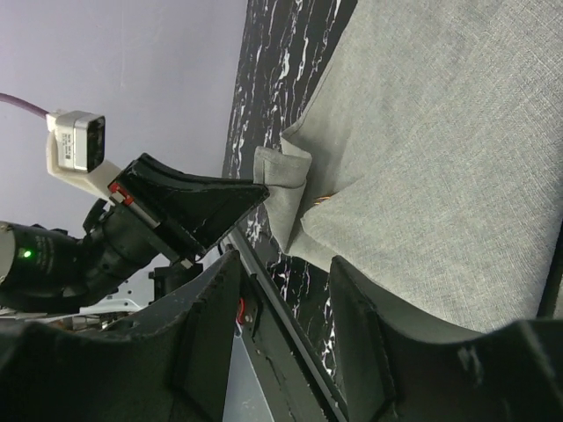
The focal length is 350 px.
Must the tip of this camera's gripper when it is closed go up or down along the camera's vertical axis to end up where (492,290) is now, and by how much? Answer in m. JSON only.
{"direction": "down", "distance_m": 0.025}

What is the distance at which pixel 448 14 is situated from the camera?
0.788ft

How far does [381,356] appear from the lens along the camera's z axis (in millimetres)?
69

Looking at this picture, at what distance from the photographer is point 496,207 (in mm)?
200

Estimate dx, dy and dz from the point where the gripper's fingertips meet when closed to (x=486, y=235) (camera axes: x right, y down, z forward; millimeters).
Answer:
(122, -7, 56)

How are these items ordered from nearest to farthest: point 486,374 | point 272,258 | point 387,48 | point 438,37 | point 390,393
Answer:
point 486,374 < point 390,393 < point 438,37 < point 387,48 < point 272,258

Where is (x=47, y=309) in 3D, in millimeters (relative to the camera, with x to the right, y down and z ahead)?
(-202, 81, 290)

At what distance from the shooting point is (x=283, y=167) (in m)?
0.330

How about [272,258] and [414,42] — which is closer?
[414,42]

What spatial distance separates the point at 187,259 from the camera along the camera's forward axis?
1.015ft

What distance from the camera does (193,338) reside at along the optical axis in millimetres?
80

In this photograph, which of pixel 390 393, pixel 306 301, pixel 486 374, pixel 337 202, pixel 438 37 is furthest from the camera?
pixel 306 301

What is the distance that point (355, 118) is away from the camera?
0.335 metres

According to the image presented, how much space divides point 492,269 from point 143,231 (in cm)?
25.7

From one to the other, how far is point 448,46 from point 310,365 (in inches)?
14.02

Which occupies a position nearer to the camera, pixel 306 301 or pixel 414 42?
pixel 414 42

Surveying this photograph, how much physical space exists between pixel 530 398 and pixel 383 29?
1.077 feet

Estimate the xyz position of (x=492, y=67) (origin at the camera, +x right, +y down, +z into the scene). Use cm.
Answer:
(12.1, -8.7, 20.0)

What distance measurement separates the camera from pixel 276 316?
1.634 feet

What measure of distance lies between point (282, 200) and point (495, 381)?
32.0 centimetres

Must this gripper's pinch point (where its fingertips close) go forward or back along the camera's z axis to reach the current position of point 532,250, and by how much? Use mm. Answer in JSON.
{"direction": "forward", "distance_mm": 30}

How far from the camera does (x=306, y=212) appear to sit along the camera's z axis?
385 millimetres

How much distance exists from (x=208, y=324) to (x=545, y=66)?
202 mm

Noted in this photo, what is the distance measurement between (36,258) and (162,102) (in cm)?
51.6

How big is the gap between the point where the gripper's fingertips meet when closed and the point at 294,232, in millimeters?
266

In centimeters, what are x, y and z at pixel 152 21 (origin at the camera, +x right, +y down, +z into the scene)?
(-25.1, -36.7, 64.6)

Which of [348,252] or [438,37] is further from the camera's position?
[348,252]
